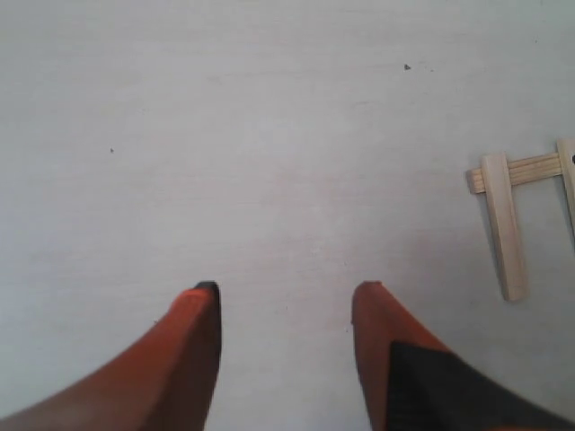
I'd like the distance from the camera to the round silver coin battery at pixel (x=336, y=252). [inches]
I can't answer that: there isn't a round silver coin battery in the photo.
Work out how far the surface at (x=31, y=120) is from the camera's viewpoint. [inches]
10.4 in
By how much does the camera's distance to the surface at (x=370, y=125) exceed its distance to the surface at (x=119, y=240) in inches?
2.2 in
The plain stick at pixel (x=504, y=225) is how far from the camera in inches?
13.0 in
